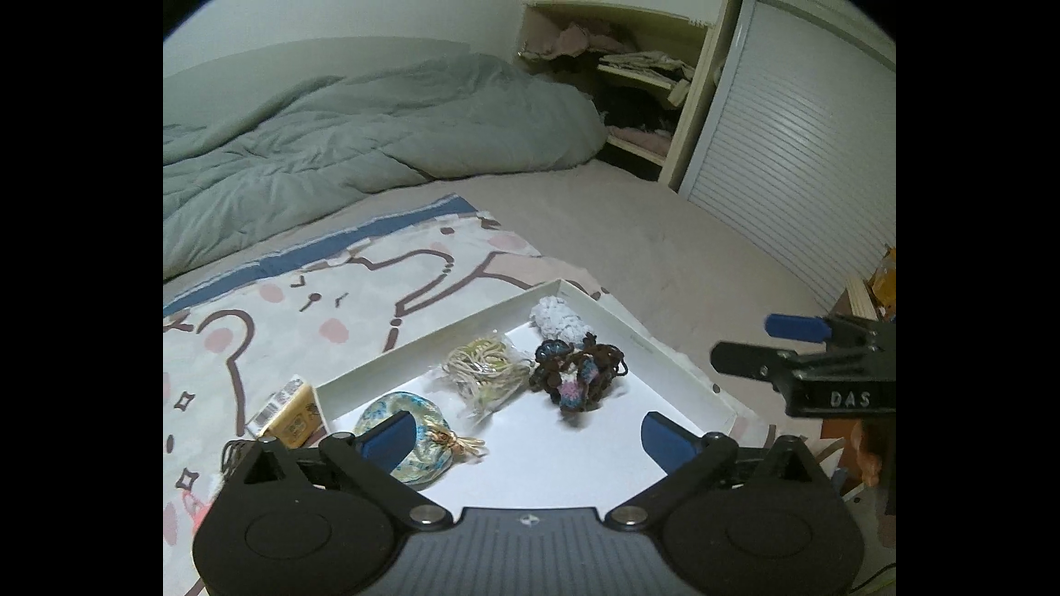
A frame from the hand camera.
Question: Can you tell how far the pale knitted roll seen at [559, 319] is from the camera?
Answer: Maybe 15.1 in.

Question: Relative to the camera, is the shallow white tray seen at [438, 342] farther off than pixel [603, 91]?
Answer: No.

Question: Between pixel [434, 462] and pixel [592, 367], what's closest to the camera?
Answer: Pixel [434, 462], by the look of it.

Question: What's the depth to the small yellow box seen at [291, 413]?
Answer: It's about 9.3 in away.

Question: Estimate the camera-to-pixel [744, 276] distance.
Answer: 27.6 in or so.

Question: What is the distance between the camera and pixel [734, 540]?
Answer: 1.8 in.

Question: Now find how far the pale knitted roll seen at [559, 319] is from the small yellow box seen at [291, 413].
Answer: Estimated: 11.5 in.

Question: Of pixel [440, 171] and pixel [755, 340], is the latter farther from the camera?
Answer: No.

